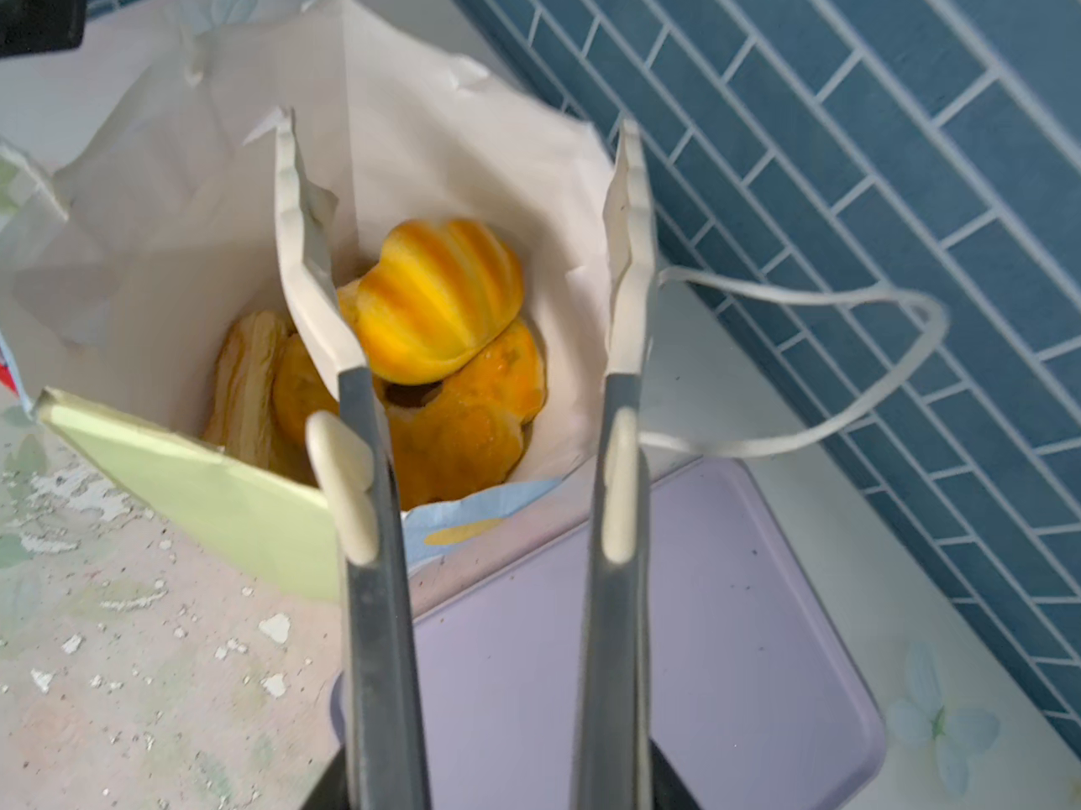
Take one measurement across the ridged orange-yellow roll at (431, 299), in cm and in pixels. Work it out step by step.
Actual size ≈ 6.0 cm
Endpoints: (382, 247), (479, 349)
Size in the image = √((479 − 382)² + (349 − 247)²) = 141 px
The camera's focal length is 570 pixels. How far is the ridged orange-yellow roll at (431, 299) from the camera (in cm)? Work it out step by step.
Depth = focal length × actual size ÷ size in the image = 570 × 6.0 ÷ 141 = 24.3 cm
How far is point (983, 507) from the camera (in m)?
0.46
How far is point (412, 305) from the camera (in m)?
0.24
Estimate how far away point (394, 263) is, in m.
0.25
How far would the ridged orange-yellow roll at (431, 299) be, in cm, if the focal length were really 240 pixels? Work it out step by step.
Depth = focal length × actual size ÷ size in the image = 240 × 6.0 ÷ 141 = 10.2 cm
